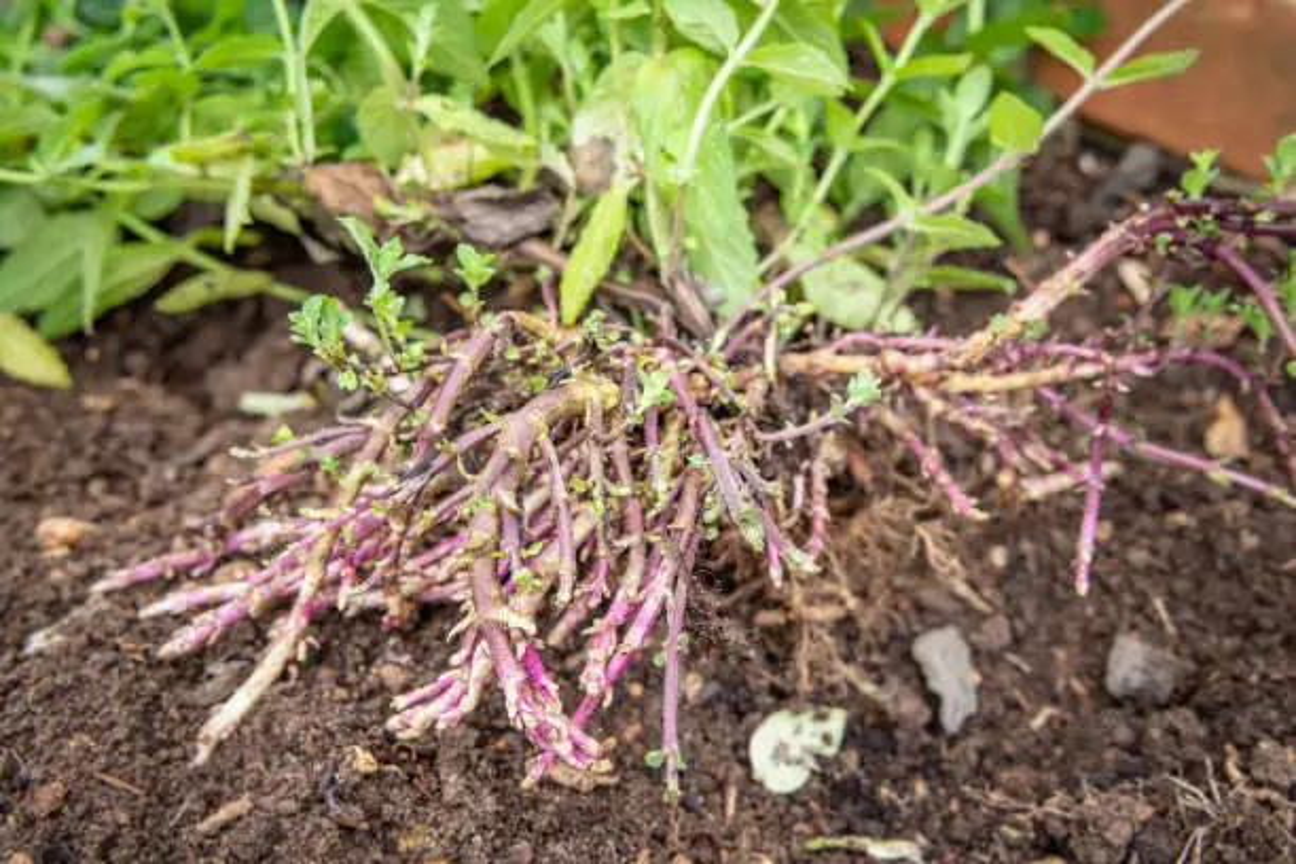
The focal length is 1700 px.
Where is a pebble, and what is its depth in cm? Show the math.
Position in the image: (947, 674)
Endpoints: (937, 630), (962, 727)
Size in the image = sqrt((962 - 937)^2 + (727 - 630)^2) = 100 px
True size ≈ 3.0 cm
Depth = focal length * true size / size in the image = 1700 * 3.0 / 100 = 51.0 cm
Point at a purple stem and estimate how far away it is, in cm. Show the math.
Position in the image: (1170, 454)
Endpoints: (1036, 390), (1294, 505)
Size in the image = sqrt((1294 - 1036)^2 + (505 - 390)^2) = 282 px
True size ≈ 8.1 cm
Depth = focal length * true size / size in the image = 1700 * 8.1 / 282 = 48.8 cm
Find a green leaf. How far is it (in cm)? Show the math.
Position in the image: (718, 223)
Endpoints: (708, 130), (729, 310)
Size in the image = sqrt((729 - 708)^2 + (310 - 130)^2) = 181 px
True size ≈ 5.1 cm
Depth = focal length * true size / size in the image = 1700 * 5.1 / 181 = 47.9 cm
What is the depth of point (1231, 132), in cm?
62.8
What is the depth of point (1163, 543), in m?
0.539
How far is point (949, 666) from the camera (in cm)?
50.3
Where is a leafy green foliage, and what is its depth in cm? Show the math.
Position in the image: (594, 253)
Endpoints: (564, 322), (621, 187)
Size in the image = sqrt((621 - 564)^2 + (322 - 187)^2) = 147 px
True size ≈ 4.1 cm
Depth = focal length * true size / size in the image = 1700 * 4.1 / 147 = 47.4 cm
